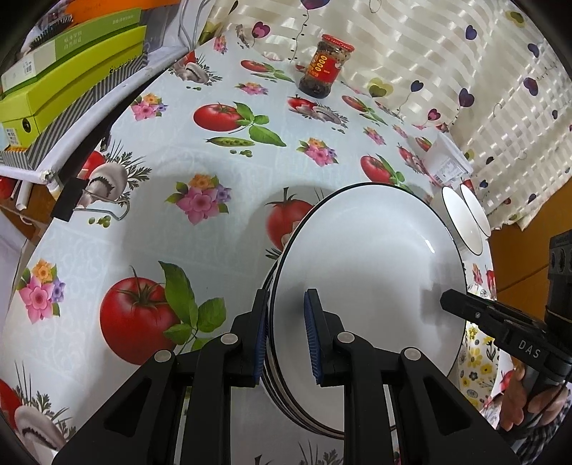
Guess how far the point at column 252, row 374 is from the lens. Tell me briefly. It's roughly 65 mm from the lens.
Guess how far the point at column 416, row 338 is from the lens. Tell me briefly. It's roughly 146 mm from the lens.
Guess how far the point at column 277, row 68 is from the lens. Tell me briefly. It's roughly 401 mm from the lens.
Guess how far the point at column 331, row 235 is from the lens. Tell me briefly. It's roughly 147 mm from the lens.
